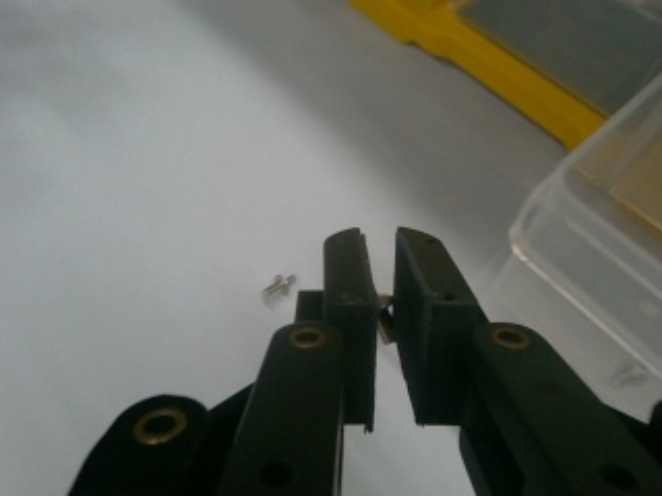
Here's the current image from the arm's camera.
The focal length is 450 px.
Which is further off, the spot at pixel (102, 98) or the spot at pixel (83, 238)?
The more distant is the spot at pixel (102, 98).
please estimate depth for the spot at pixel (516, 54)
About 21.3 cm.
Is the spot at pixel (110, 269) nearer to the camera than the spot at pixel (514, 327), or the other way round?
The spot at pixel (514, 327).
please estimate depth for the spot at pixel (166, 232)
Depth: 22.2 cm.
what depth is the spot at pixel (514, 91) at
21.5 cm or so.
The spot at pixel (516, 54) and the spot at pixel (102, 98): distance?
About 22.9 cm apart.
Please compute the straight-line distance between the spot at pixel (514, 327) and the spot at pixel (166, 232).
The distance is about 18.6 cm.
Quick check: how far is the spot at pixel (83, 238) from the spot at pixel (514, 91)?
Just about 22.4 cm.
